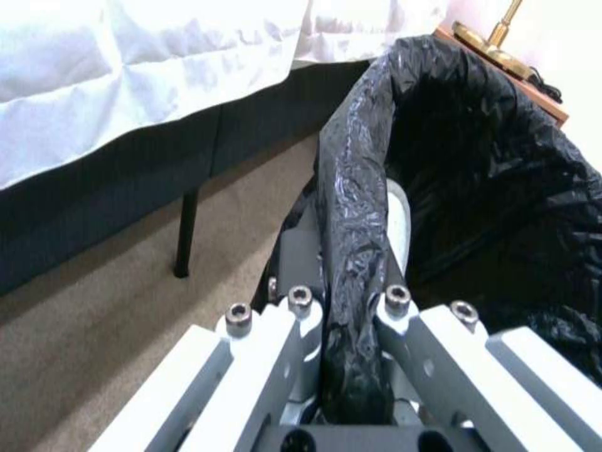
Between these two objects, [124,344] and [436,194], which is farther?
[124,344]

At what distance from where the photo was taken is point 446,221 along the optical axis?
0.739ft

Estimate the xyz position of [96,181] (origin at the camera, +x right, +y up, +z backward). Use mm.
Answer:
(-196, 31, -296)

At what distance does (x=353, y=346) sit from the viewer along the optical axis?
0.087 m

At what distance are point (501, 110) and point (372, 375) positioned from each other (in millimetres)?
163

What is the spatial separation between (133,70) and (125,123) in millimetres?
30

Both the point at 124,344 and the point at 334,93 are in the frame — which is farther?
the point at 334,93

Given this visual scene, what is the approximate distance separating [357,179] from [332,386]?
0.054m

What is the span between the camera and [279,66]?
33.8 centimetres

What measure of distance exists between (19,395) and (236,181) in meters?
0.534

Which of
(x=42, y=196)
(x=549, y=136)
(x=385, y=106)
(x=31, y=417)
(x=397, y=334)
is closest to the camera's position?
(x=397, y=334)

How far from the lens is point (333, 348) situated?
9.0cm

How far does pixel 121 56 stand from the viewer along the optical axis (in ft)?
0.619

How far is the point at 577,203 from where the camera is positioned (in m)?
0.184

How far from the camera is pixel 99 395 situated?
42.3 centimetres

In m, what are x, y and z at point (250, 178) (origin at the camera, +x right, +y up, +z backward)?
(-0.132, 0.095, -0.852)

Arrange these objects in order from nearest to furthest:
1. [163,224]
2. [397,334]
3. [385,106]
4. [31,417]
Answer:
[397,334], [385,106], [31,417], [163,224]

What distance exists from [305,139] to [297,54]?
77.0 cm

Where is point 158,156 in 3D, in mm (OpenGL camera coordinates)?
(-161, 59, -353)

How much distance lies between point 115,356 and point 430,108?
496 mm

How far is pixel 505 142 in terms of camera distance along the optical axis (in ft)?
0.623

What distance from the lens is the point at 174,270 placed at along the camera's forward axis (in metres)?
0.586

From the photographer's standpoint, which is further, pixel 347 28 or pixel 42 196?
pixel 347 28
